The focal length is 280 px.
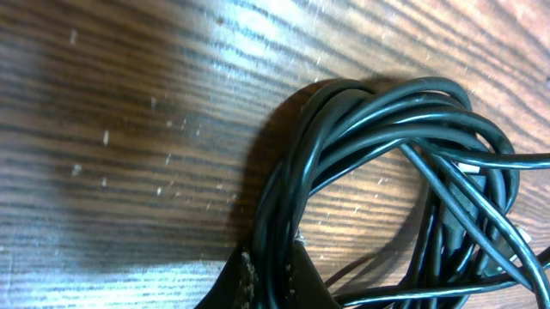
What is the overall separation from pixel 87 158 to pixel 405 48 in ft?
0.328

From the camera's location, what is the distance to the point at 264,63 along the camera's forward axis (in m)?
0.077

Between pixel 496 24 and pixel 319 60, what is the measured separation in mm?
76

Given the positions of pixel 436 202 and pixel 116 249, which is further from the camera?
pixel 436 202

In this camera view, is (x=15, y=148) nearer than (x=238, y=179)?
Yes

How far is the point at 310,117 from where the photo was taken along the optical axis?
0.080 metres

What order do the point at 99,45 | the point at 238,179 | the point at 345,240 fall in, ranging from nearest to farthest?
the point at 99,45, the point at 238,179, the point at 345,240

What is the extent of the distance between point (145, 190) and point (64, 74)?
34mm

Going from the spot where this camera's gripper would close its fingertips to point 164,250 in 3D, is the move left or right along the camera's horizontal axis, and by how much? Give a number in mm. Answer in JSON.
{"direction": "left", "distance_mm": 34}

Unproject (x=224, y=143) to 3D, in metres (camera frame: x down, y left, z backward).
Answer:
(-0.003, 0.015, -0.081)

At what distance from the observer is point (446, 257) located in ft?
0.408

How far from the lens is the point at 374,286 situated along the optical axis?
135 mm

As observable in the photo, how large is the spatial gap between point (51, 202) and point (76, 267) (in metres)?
0.021

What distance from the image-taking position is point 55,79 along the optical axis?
2.41 inches

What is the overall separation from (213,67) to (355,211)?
0.251 feet

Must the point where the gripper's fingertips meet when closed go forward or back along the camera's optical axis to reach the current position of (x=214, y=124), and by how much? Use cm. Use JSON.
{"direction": "back", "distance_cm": 1.7}

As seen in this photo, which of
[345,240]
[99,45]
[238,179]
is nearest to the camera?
[99,45]

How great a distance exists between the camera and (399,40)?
9.0 centimetres

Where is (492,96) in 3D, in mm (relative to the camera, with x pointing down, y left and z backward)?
(-25, -92, -117)

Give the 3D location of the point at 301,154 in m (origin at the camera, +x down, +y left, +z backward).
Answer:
(0.000, -0.007, -0.077)

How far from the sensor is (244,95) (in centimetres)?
7.8

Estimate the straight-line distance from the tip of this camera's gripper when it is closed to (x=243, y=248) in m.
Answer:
0.015

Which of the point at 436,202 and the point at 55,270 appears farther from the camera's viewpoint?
the point at 436,202

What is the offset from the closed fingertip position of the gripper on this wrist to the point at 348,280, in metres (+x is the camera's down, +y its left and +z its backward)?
(0.023, -0.034, -0.031)

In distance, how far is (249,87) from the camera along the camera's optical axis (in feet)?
0.255

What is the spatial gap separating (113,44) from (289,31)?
0.143 feet

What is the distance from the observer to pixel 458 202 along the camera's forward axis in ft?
0.357
